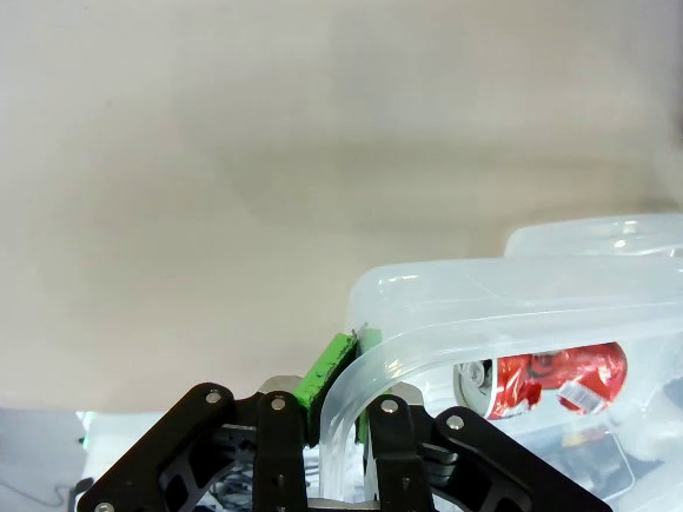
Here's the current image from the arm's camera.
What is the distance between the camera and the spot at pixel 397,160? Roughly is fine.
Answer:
around 336 millimeters
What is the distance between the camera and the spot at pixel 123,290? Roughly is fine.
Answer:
around 358 millimeters
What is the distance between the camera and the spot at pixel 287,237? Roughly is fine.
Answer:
around 357 millimeters
